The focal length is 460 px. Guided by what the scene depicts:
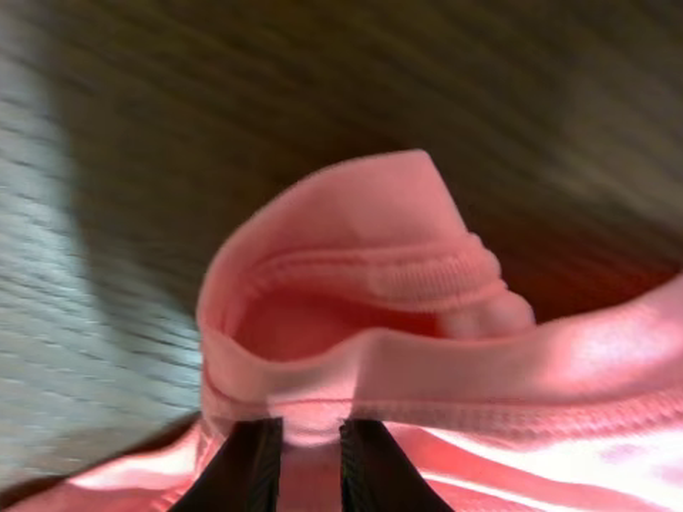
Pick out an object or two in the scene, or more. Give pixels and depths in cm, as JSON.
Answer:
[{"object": "curled stitched hem", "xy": [396, 270], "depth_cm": 7.7}]

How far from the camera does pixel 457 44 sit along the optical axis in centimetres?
6.4

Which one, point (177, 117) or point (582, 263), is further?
point (582, 263)

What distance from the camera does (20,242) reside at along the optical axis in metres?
0.068

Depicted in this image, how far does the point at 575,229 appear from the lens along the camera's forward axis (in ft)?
0.278

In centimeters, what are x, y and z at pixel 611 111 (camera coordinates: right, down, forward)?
(4.1, -2.2, 7.3)

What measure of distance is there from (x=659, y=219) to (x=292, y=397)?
0.072 m

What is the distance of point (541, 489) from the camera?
0.101 m

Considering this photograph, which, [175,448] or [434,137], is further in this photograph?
[175,448]

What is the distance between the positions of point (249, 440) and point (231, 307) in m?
0.021

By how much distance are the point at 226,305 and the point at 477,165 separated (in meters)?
0.046

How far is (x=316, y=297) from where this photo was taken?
7.7 centimetres

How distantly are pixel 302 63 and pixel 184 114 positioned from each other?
18 mm

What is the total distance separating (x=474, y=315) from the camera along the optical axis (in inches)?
3.26

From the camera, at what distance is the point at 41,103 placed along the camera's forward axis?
0.191ft

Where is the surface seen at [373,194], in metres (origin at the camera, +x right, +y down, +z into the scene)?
(0.005, -0.009, 0.071)

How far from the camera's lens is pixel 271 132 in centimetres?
6.6

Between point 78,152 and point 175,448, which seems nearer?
point 78,152
